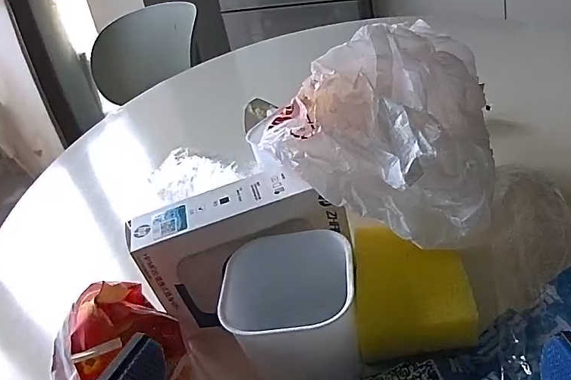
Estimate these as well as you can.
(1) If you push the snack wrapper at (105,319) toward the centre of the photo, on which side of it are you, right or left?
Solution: Left.
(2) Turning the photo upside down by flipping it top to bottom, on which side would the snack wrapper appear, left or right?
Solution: Left.
